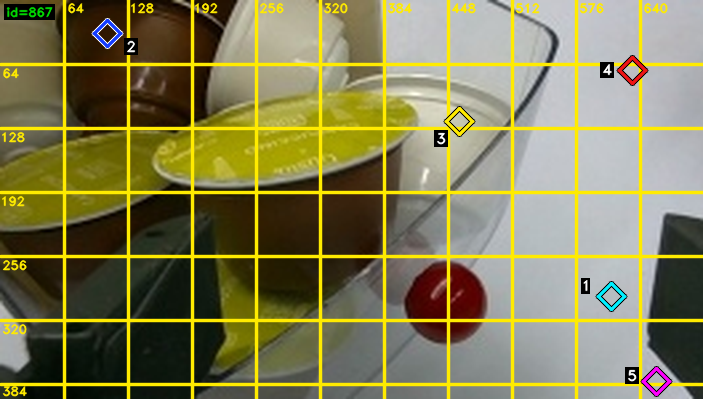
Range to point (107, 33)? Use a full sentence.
The camera is separated from point (107, 33) by 7 inches.
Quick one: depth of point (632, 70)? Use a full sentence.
The range from the camera to point (632, 70) is 14 inches.
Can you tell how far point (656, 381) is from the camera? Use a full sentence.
The distance between the lens and point (656, 381) is 9 inches.
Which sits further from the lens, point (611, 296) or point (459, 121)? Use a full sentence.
Between point (459, 121) and point (611, 296), the more distant from the lens is point (611, 296).
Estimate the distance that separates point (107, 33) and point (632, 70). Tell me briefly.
Straight-line distance, point (107, 33) to point (632, 70): 12 inches.
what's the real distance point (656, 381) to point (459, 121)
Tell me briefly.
Straight-line distance, point (656, 381) to point (459, 121): 6 inches.
